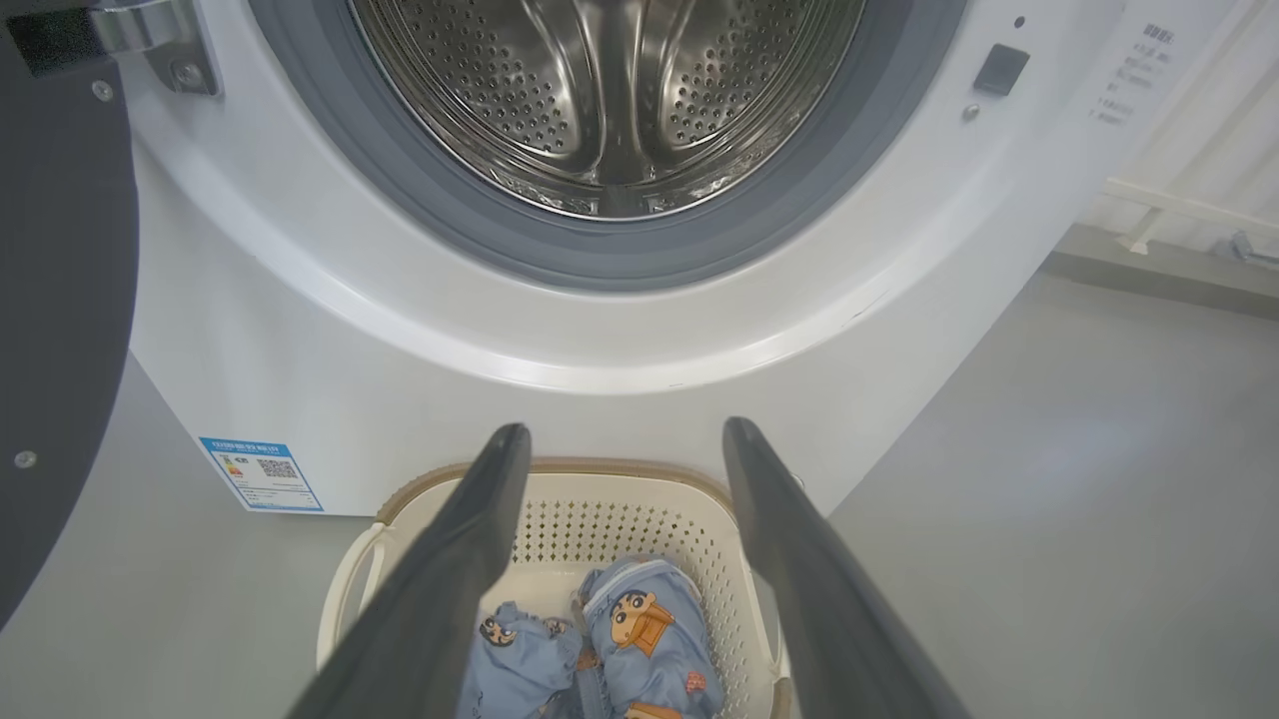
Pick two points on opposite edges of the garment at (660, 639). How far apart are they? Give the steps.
Physical span ≈ 8.4 cm
Edge pixels: (599, 656), (705, 628)
Span in the image = √((705 − 599)² + (656 − 628)²) = 110 px
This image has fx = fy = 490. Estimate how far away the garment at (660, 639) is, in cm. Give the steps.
Depth = focal length × physical span / span in the image = 490 × 8.4 / 110 = 37.4 cm
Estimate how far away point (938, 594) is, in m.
0.510
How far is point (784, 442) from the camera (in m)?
0.414
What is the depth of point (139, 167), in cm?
22.6
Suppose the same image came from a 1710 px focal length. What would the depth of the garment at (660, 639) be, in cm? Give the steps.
Depth = focal length × physical span / span in the image = 1710 × 8.4 / 110 = 130.6 cm
